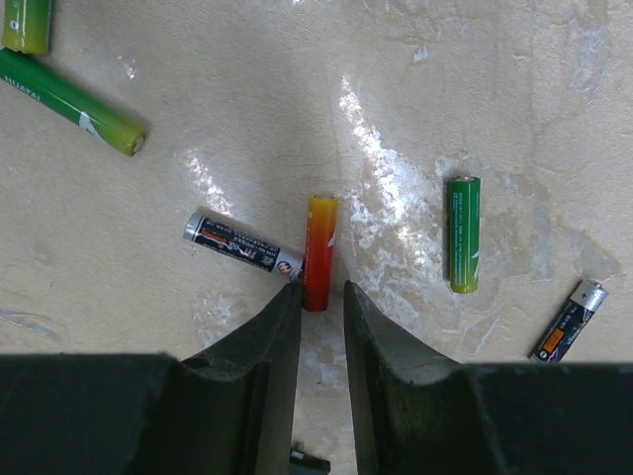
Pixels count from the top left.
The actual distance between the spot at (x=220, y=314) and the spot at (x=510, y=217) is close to 118 mm.
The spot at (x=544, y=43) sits 127 mm from the camera.
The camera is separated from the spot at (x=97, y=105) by 118 mm.
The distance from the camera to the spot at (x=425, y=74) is 128 mm.
